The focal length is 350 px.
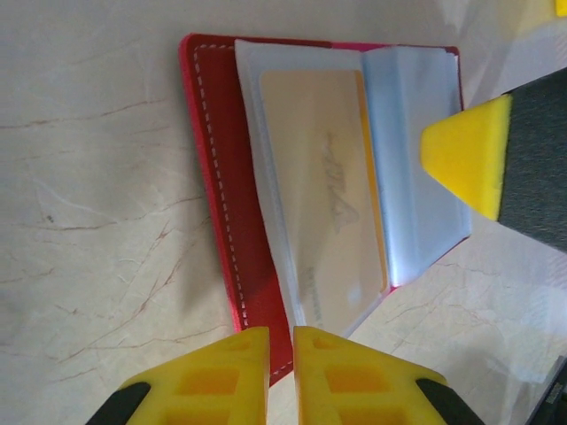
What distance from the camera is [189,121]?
0.092 metres

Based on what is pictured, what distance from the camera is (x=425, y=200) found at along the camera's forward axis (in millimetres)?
143

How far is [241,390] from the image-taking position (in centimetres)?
6.0

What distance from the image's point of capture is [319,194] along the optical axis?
10.5 centimetres

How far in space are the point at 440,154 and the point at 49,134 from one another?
0.111 m

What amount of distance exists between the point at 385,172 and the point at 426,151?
0.64 inches

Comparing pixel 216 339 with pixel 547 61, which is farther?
pixel 547 61

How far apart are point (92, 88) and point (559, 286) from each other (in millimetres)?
480

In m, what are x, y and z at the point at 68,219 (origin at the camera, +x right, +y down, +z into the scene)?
(-0.046, 0.001, 0.075)

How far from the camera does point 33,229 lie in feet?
0.233

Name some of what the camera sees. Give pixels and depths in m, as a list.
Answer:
- red cover (221, 195): 0.093 m
- yellow credit card (323, 195): 0.107 m

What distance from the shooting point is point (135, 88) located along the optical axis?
0.083 meters

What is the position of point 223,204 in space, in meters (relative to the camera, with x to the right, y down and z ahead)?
(-0.015, -0.002, 0.093)

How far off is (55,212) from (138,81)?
1.40 inches

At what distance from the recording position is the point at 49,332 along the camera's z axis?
2.92 inches

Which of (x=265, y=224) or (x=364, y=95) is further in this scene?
(x=364, y=95)

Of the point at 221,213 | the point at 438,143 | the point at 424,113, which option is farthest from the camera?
the point at 424,113

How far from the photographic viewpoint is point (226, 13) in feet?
0.318
